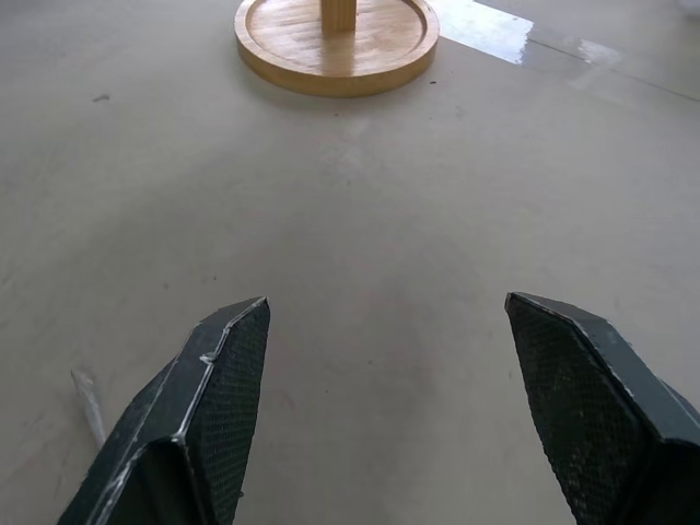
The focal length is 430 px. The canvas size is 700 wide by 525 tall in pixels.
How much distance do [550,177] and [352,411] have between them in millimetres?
140

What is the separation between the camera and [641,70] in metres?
0.246

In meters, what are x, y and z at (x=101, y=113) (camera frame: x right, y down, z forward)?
(-0.126, -0.077, 0.221)

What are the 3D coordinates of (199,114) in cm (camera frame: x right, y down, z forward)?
(-7.4, -7.6, 21.9)

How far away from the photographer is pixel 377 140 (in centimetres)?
20.8

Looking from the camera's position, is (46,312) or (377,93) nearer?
(46,312)

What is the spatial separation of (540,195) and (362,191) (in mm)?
78

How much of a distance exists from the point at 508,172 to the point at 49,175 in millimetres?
210

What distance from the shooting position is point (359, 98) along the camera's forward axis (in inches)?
8.90

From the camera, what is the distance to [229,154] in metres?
0.203

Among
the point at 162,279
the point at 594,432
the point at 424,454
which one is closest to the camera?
the point at 594,432

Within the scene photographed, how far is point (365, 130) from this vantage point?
0.213 metres

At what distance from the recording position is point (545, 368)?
0.272ft

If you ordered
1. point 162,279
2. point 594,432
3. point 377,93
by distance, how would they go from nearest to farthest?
point 594,432, point 162,279, point 377,93

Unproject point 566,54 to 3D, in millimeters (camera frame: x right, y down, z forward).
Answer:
(132, -124, 254)

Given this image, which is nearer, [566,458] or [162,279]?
[566,458]

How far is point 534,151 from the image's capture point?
20.5 cm

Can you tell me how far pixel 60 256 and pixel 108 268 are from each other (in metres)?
0.022

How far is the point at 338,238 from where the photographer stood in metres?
0.175

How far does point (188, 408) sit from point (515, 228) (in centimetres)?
15.4

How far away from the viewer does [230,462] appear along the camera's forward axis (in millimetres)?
71

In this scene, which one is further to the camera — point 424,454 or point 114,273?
point 114,273

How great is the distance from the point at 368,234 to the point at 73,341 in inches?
4.48
